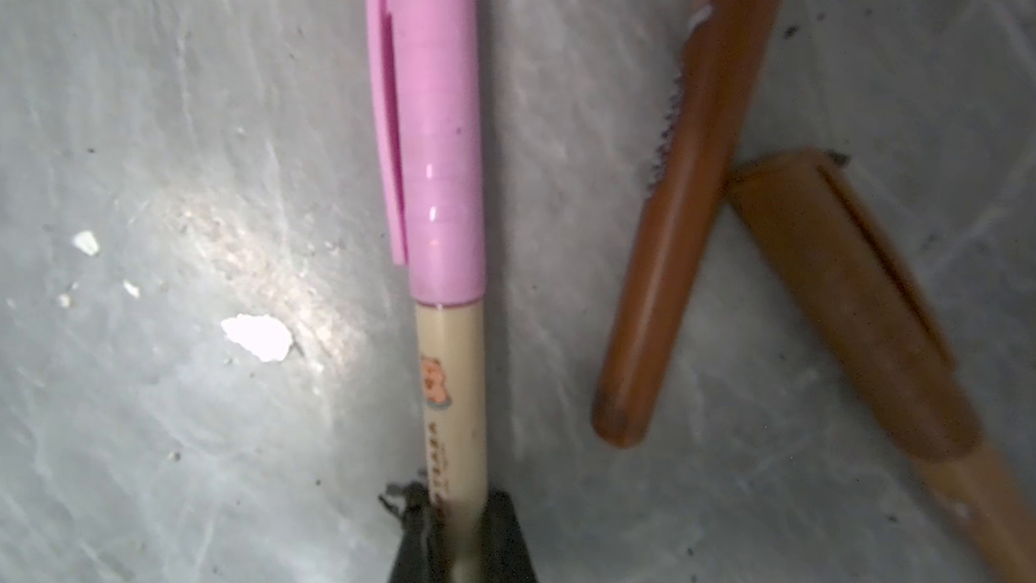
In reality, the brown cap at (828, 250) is 1.8 cm wide.
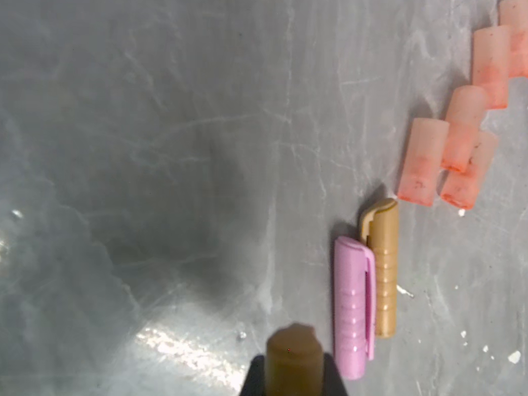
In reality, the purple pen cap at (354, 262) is 1.8 cm wide.
